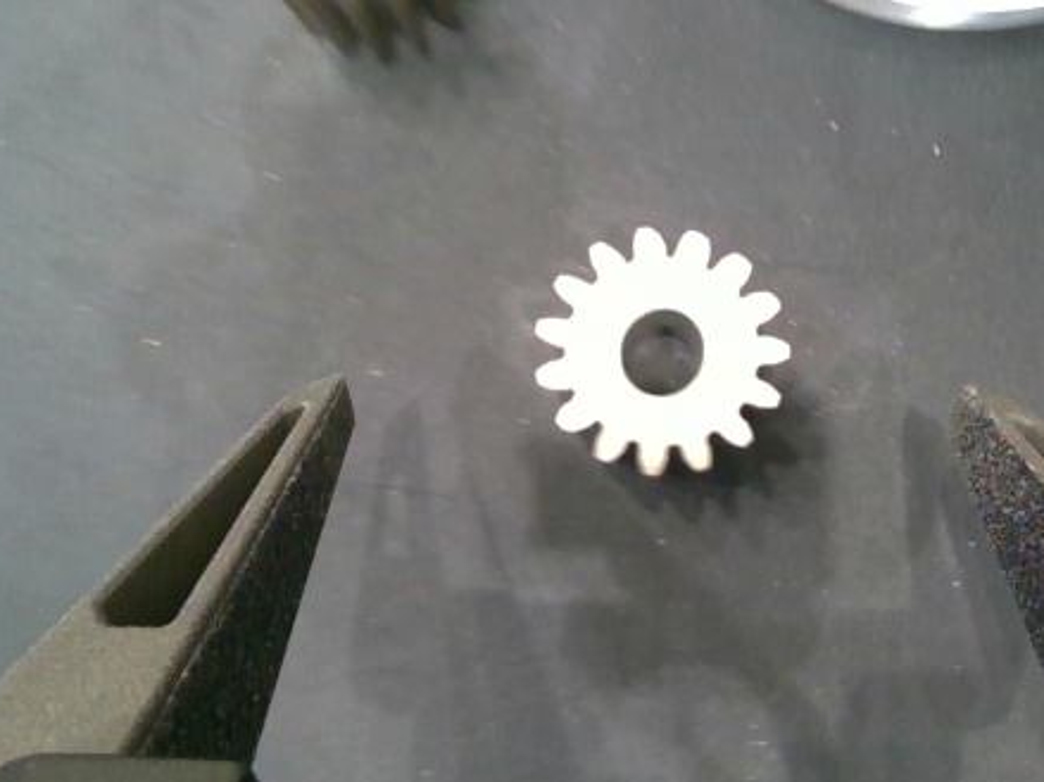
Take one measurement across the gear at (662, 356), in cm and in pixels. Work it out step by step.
Physical span ≈ 4.1 cm
Edges: (662, 238), (662, 471)
Span in pixels = 471 - 238 = 233 px
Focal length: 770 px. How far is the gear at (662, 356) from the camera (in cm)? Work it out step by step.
Distance from the camera = focal length × physical span / span in pixels = 770 × 4.1 / 233 = 13.5 cm
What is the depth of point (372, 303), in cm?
16.1
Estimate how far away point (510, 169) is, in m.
0.160
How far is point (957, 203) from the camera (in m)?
0.156
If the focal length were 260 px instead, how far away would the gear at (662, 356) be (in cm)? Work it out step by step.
Distance from the camera = focal length × physical span / span in pixels = 260 × 4.1 / 233 = 4.6 cm
